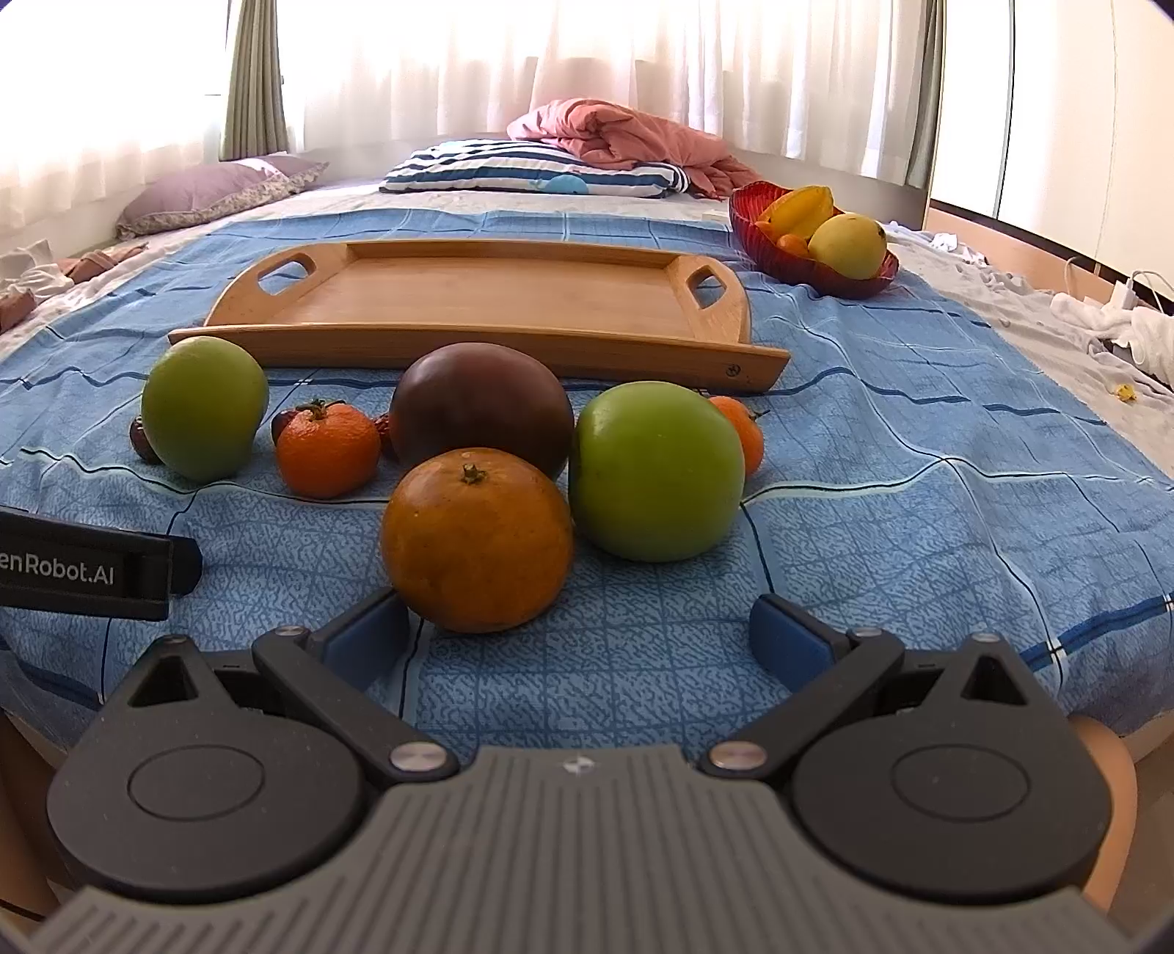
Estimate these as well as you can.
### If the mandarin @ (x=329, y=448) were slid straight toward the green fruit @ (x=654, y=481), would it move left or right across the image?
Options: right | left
right

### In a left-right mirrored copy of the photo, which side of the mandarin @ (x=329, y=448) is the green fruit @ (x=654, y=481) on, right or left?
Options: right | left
left

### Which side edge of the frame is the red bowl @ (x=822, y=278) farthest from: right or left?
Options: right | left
left

